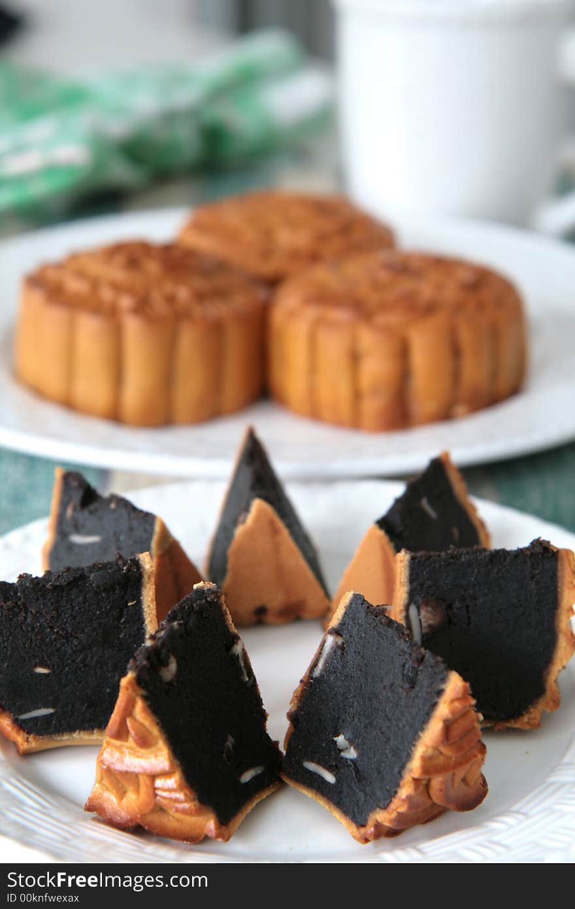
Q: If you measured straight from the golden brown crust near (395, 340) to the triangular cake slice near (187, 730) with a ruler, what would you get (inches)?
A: Around 7.6 in.
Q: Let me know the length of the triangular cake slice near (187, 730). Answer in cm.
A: Around 4.6 cm.
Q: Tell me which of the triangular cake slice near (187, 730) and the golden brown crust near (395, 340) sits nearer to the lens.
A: The triangular cake slice.
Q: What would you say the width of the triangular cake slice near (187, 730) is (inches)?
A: Around 1.2 in.
